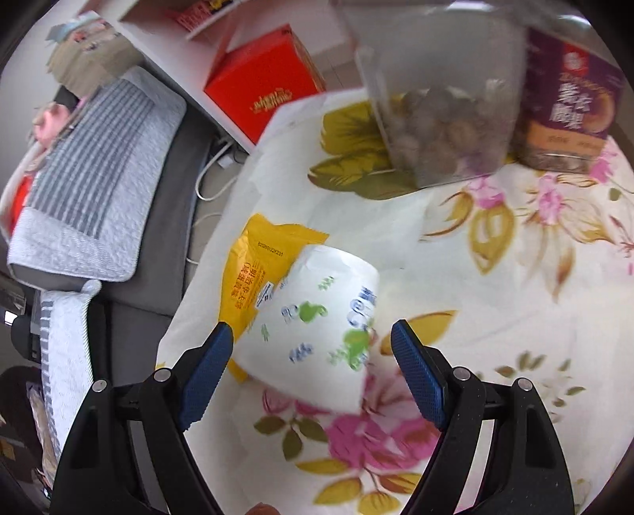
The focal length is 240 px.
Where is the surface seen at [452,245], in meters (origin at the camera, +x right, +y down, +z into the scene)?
(0.089, -0.011, 0.136)

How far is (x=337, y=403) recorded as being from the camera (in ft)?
0.336

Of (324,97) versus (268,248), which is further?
(324,97)

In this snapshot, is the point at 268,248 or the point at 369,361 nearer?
the point at 369,361

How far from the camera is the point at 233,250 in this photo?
0.200 meters

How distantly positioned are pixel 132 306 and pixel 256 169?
1.464 feet

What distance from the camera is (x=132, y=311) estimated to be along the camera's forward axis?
438 mm

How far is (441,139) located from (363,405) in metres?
0.170

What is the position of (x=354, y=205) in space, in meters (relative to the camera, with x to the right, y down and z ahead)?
(0.031, -0.043, 0.177)

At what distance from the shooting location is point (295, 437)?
136mm

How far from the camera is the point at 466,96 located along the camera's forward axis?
0.278 feet

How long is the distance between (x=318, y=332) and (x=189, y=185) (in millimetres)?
757

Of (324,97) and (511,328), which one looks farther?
(324,97)

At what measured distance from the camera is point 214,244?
0.260 metres

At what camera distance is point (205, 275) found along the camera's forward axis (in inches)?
10.07

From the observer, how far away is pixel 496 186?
13.0 centimetres

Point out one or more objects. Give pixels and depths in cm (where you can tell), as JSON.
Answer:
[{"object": "white paper cup", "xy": [317, 329], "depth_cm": 11.4}, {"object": "floral tablecloth", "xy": [495, 317], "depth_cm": 11.1}, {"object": "yellow wrapper", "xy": [254, 273], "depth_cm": 18.9}, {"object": "striped blanket", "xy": [95, 178]}, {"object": "red box", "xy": [262, 83], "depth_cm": 49.6}]

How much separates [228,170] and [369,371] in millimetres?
788
